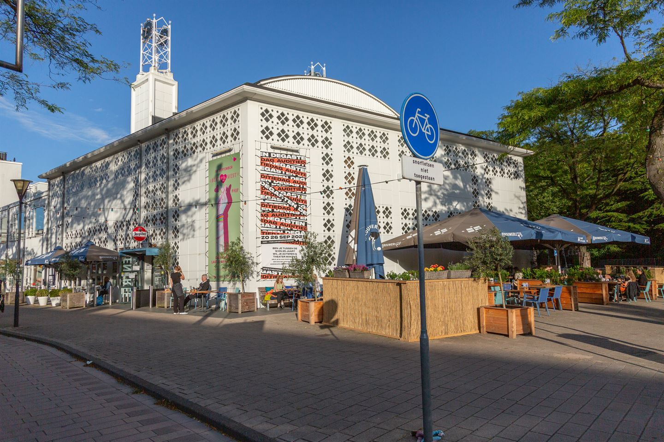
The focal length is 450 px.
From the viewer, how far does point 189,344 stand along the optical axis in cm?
934

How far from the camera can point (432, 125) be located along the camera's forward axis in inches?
177

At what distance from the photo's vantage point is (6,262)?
29.2 meters

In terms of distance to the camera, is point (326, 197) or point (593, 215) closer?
point (326, 197)

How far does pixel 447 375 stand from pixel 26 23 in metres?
11.6

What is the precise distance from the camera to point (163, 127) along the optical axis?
66.8ft

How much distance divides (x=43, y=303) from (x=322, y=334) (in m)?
19.7

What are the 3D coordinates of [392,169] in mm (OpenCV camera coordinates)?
(2673, -2304, 20125)

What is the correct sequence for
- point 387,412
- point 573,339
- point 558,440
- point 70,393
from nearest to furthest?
point 558,440 < point 387,412 < point 70,393 < point 573,339

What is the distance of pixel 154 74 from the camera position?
26.8 metres

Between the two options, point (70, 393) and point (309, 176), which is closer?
point (70, 393)

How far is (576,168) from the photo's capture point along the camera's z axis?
85.9 feet

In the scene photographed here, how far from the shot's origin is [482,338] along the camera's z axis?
9273 mm

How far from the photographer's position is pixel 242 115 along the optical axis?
54.3 feet

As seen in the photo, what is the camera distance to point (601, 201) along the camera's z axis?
27.3m

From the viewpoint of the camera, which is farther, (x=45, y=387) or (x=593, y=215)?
(x=593, y=215)

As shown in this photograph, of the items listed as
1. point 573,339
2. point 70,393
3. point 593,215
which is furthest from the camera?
point 593,215

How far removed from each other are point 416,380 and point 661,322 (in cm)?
830

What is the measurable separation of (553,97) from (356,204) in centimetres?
661

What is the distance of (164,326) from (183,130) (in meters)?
10.4

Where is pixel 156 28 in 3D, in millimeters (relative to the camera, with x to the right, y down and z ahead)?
(-11381, -12488, 29391)

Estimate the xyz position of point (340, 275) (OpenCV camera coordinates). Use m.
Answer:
(0.21, 1.31, 10.98)

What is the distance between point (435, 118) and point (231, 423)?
3.72 meters
